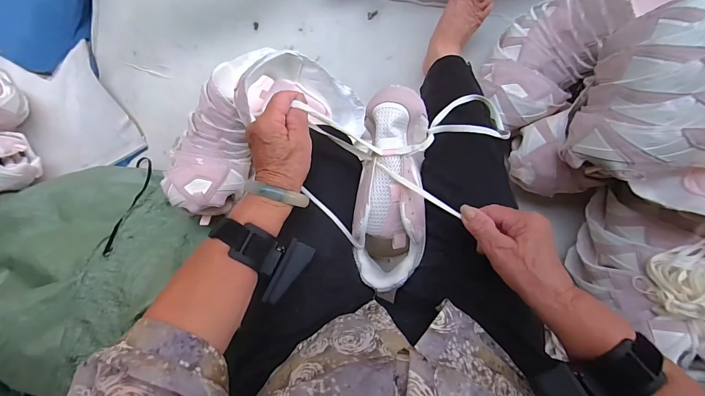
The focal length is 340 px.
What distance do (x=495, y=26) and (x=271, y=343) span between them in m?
0.781

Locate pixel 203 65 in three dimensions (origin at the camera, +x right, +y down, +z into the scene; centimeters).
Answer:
(-36.4, -32.4, 83.5)

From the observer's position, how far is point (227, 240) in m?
0.309

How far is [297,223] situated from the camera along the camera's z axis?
0.395 m

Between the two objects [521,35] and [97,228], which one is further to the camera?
[97,228]

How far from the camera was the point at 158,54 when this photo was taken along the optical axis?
836mm

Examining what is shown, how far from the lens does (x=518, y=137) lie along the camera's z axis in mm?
672

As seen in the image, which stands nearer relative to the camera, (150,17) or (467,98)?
(467,98)

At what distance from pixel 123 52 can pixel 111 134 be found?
8.00 inches

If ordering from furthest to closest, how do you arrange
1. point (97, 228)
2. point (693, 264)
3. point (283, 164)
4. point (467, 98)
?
point (97, 228) > point (693, 264) > point (467, 98) > point (283, 164)

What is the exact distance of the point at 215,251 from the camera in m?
0.302

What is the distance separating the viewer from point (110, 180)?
2.454ft

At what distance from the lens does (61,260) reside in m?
0.695

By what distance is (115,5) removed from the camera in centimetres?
81.0

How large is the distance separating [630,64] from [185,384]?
658 millimetres

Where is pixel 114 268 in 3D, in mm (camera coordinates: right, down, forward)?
(-429, 128, 617)

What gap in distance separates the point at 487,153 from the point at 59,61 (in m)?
1.056

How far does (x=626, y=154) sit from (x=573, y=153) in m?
0.068

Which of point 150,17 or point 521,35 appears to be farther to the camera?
point 150,17

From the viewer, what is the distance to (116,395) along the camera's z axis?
0.239m

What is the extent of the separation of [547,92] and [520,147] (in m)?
0.103

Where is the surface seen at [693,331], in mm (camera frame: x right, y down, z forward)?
(520, 204, 522)

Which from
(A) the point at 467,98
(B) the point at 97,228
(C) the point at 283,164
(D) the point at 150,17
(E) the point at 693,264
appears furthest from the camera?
(D) the point at 150,17
